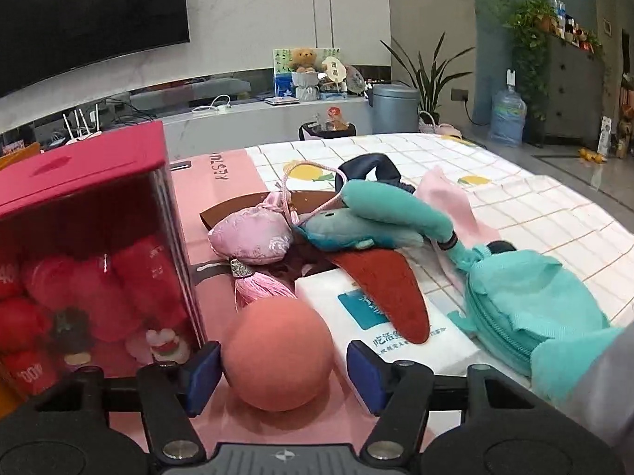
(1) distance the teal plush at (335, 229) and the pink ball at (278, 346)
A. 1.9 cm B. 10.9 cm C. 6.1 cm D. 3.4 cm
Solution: B.
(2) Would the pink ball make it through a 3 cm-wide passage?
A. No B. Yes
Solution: A.
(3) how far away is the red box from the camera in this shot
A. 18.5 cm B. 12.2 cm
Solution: B.
